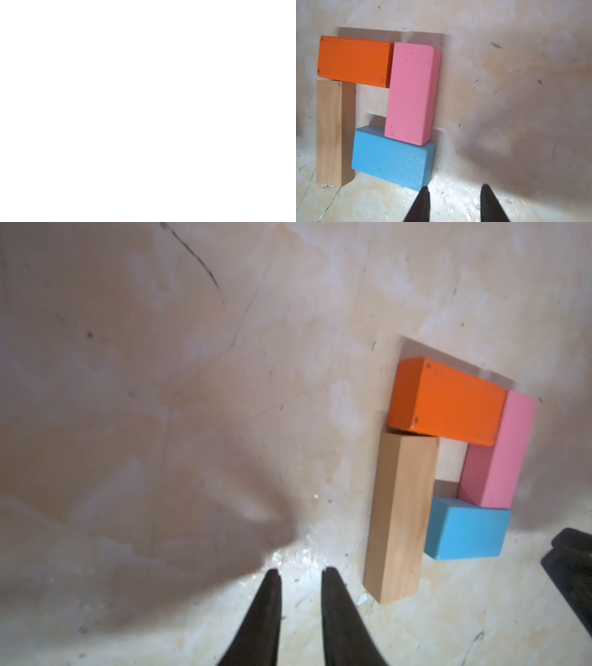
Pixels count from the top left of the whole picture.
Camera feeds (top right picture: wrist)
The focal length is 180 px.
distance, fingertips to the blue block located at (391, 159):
5.1cm
